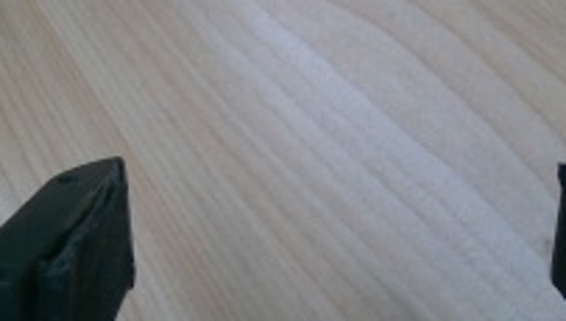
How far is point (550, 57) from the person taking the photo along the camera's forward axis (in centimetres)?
16.3

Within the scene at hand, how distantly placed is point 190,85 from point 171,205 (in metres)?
0.035

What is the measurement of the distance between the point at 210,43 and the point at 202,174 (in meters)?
0.041

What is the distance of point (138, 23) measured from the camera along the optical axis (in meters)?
0.173

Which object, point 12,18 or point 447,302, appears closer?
point 447,302

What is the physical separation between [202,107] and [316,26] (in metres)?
0.040

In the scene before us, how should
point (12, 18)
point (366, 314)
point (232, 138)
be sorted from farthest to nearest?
point (12, 18) > point (232, 138) > point (366, 314)

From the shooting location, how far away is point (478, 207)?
14.4 centimetres

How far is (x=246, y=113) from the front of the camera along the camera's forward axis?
15.8cm

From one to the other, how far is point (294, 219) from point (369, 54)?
0.052 metres

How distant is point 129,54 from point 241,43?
3.1cm

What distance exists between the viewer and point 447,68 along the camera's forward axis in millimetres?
163

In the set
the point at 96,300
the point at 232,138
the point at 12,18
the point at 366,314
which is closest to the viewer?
the point at 96,300

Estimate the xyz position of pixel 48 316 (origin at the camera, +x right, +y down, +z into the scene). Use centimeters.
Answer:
(-2.6, 1.7, 6.8)

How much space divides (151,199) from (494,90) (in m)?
0.093

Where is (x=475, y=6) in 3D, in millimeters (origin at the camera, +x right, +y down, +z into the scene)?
(55, -44, 172)

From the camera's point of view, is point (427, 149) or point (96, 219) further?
point (427, 149)

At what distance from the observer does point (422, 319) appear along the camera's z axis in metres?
0.133

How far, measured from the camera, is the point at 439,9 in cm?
17.2

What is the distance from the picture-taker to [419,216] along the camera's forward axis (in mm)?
144

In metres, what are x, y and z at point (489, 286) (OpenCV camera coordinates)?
(0.046, 0.028, 0.136)

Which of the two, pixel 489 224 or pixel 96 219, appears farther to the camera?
pixel 489 224

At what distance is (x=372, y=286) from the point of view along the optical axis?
5.37 inches
